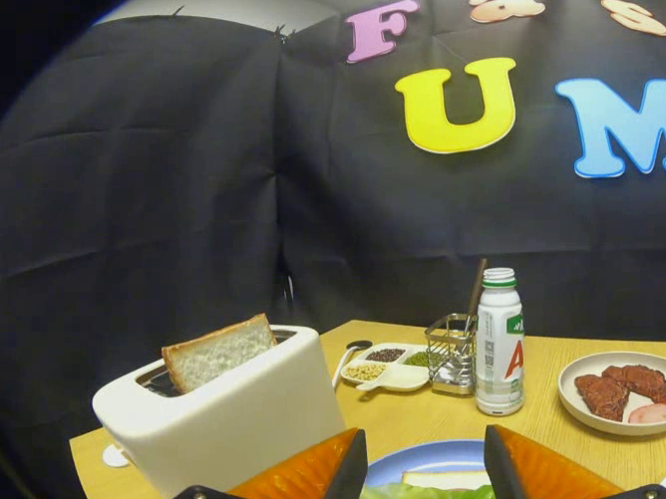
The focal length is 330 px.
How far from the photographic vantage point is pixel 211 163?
942 millimetres

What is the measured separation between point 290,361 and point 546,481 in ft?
0.737

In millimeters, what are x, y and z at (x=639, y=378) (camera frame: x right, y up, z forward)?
(416, -193, 266)

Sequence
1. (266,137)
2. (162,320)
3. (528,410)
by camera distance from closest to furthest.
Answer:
(528,410)
(162,320)
(266,137)

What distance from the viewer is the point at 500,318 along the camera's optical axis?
0.320 meters

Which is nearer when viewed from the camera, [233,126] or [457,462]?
[457,462]

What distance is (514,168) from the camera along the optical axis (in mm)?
645

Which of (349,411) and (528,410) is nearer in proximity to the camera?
(528,410)

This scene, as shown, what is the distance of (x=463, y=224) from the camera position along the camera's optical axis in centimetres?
72.7

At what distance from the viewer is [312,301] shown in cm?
105.7

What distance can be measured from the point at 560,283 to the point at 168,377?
72.5 centimetres

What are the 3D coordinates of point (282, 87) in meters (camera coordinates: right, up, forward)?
(-0.238, 0.710, 1.096)

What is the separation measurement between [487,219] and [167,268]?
2.745ft

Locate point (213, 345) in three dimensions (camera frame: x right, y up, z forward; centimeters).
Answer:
(-10.1, -8.2, 24.5)

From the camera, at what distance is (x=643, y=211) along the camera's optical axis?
1.481ft

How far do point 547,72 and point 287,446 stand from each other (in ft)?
3.141

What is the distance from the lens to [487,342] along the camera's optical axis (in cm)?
33.2

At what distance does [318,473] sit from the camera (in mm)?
88

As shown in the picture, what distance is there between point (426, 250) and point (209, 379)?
0.663m

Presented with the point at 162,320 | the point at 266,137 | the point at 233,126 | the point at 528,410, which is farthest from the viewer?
the point at 266,137

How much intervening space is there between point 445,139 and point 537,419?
0.731 meters

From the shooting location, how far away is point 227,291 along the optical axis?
96.5 cm

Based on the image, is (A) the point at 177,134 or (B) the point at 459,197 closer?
(B) the point at 459,197
